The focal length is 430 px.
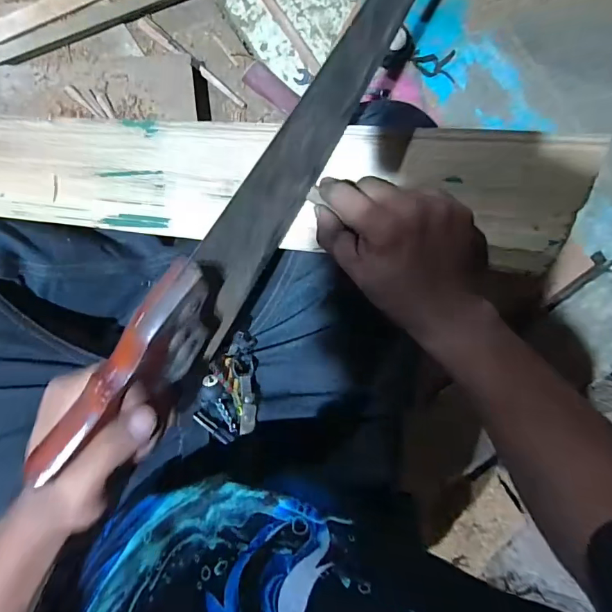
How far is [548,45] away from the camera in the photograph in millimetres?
659

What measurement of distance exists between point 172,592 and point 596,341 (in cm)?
61.7

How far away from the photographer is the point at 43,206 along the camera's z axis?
37.9 cm

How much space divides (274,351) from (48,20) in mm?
544

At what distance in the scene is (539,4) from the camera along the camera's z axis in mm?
640

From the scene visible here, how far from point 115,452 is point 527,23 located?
0.790 meters

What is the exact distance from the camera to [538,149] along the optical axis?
0.319 metres

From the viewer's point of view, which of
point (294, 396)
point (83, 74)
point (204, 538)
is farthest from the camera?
point (83, 74)

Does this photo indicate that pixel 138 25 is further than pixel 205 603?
Yes

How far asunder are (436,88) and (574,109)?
0.239m

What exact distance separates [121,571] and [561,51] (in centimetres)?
85.6

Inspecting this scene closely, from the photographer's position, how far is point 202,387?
1.331 ft

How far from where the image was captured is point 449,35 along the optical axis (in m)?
0.619

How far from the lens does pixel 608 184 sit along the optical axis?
2.330ft

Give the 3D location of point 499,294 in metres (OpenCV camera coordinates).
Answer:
(0.284, -0.030, 0.710)

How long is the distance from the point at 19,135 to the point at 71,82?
15.1 centimetres

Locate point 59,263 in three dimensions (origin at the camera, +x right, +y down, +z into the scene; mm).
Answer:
(-258, -46, 410)

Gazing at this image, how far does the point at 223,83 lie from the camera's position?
56.5 cm

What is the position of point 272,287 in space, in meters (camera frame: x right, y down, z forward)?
(-0.037, -0.022, 0.425)

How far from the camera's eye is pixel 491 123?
26.03 inches

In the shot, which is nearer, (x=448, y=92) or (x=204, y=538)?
(x=204, y=538)

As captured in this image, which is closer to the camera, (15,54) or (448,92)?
(15,54)

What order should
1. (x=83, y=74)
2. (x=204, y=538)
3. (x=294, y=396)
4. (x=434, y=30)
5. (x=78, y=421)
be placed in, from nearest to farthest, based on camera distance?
(x=78, y=421), (x=204, y=538), (x=294, y=396), (x=83, y=74), (x=434, y=30)
